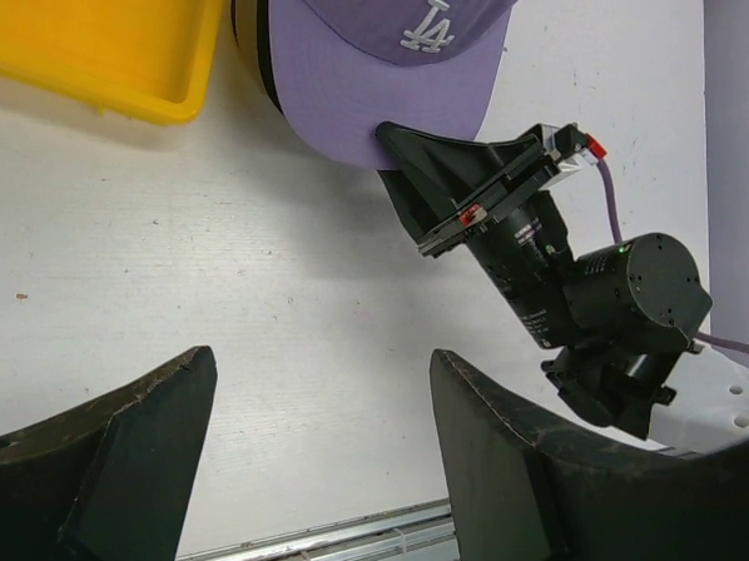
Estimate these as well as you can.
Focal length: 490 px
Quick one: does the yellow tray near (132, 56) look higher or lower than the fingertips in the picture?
Higher
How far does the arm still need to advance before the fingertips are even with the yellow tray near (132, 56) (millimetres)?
303 millimetres
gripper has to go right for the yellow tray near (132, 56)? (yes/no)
No
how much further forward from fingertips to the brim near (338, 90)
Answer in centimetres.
23.4 centimetres
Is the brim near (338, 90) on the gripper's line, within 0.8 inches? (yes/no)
No
